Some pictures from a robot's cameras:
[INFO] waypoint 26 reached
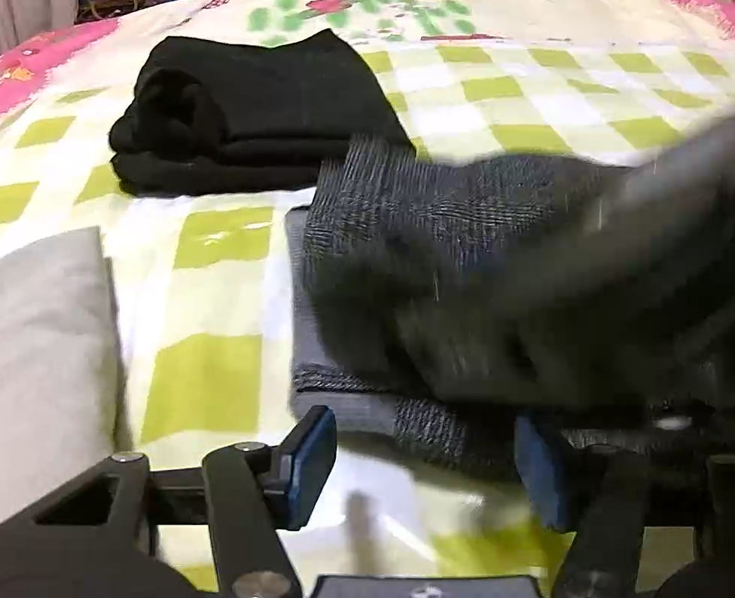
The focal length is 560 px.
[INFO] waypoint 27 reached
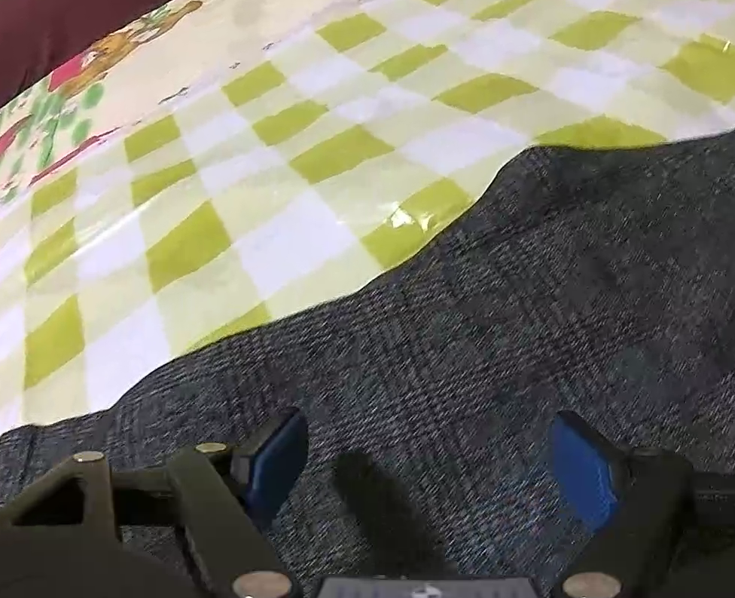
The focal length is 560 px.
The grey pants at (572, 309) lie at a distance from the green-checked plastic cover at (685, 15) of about 29.8 cm.
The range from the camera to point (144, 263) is 34.1 cm.
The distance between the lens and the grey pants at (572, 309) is 19.3 cm.
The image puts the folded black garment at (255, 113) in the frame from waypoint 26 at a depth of 39.7 cm.
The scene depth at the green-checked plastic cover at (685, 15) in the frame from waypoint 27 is 32.9 cm.
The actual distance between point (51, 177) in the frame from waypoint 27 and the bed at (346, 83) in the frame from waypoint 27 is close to 32.3 cm.
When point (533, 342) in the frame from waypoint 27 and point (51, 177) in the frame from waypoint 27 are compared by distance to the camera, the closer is point (533, 342) in the frame from waypoint 27.
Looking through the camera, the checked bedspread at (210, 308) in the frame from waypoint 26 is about 27.8 cm away.
